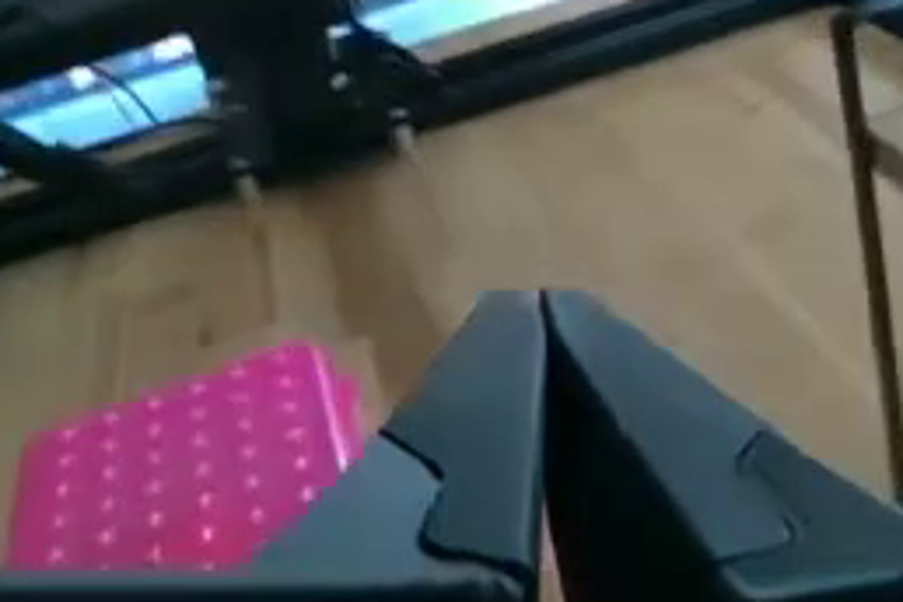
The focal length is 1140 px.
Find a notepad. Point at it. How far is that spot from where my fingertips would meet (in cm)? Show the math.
Where the fingertips would meet: at (551, 334), depth ≈ 10.9 cm
Notepad: at (159, 484), depth ≈ 39.2 cm
Forward = object depth − fingertip depth = 39.2 − 10.9 = 28.3 cm
Right of the fingertips ≈ -10.8 cm
Down from the fingertips ≈ 10.1 cm
Distance = √(forward² + right² + down²) = √(28.3² + (-10.8)² + 10.1²) = 31.9 cm
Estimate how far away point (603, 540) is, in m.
0.081
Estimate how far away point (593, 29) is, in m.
0.837
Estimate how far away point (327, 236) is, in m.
0.675
